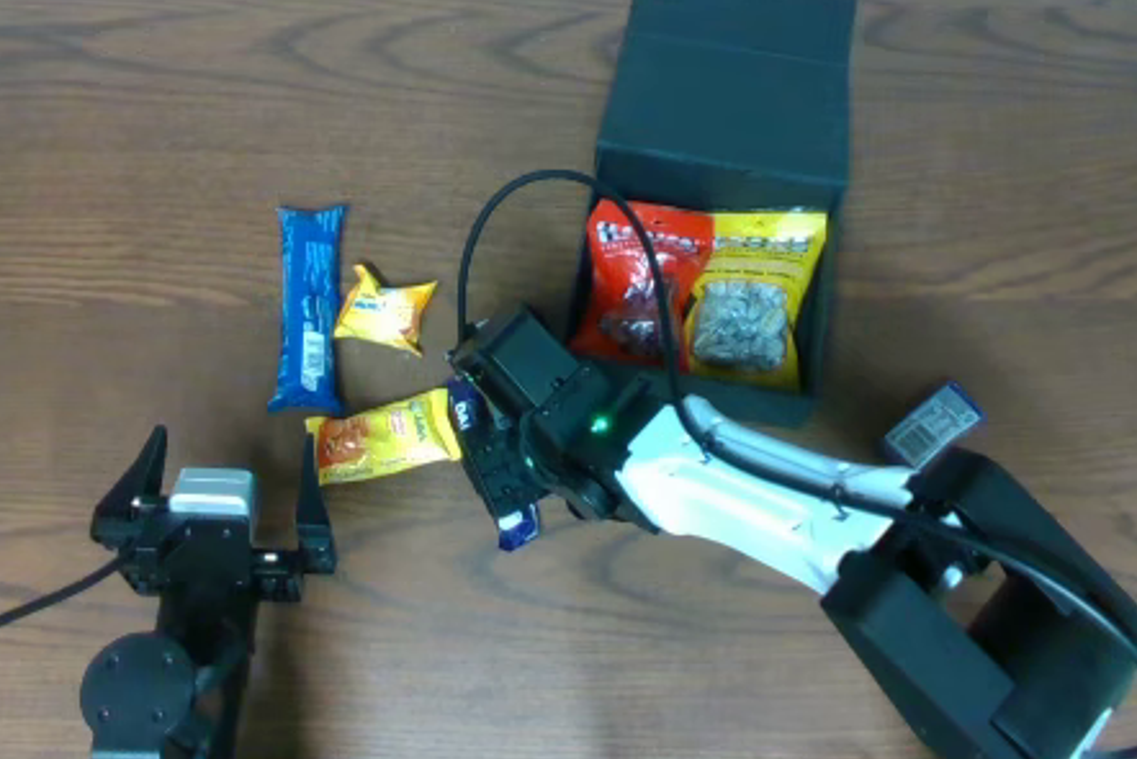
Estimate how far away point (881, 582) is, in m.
0.462
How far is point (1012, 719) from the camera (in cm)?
46.5
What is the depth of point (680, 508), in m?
0.602
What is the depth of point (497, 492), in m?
0.802
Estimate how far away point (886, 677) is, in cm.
48.3
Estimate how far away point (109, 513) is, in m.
0.686
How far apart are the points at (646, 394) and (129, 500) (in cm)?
31.2
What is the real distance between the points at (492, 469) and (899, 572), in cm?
38.7
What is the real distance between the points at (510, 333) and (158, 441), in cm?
23.8
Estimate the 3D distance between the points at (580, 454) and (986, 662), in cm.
25.6
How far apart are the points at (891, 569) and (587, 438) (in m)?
0.229
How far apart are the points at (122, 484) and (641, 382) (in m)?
0.317
